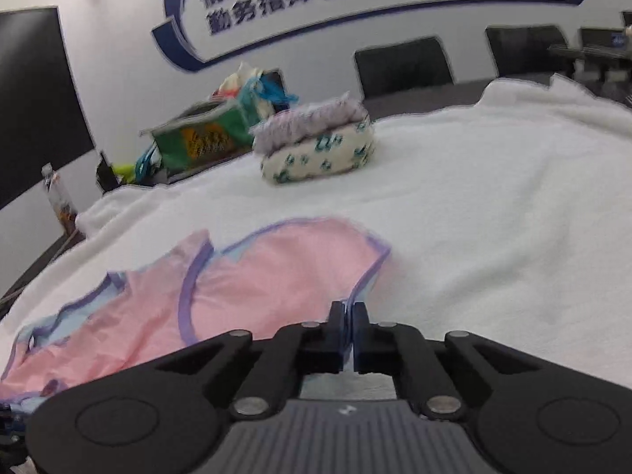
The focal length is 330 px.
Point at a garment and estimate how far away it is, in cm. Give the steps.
Position in the image: (343, 150)
Opposite edges: (313, 137), (325, 175)
Span in the image = √((325 - 313)² + (175 - 137)²) = 40 px
Actual span ≈ 5.6 cm
Distance from the camera = focal length · actual span / span in the image = 330 · 5.6 / 40 = 46.2 cm
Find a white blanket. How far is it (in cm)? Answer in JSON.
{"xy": [540, 219], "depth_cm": 25.2}
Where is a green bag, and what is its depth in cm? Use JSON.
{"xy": [208, 132], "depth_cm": 72.3}
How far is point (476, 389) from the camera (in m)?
0.065
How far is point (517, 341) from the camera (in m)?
0.164
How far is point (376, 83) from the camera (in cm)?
155.5
